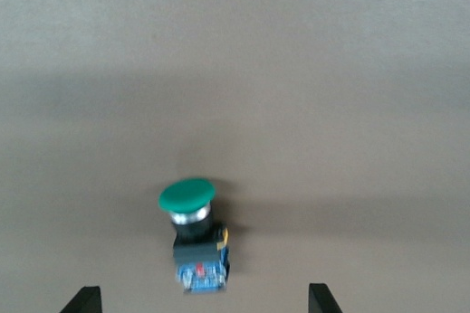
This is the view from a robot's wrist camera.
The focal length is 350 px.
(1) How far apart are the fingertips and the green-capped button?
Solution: 0.081 meters
